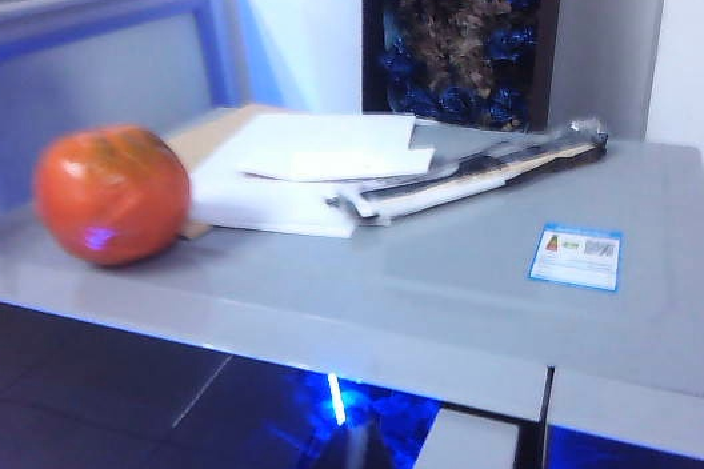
(1) In this image, is the microwave at (512,276) less than 0.15 metres from the tips of the fingers?
Solution: Nope.
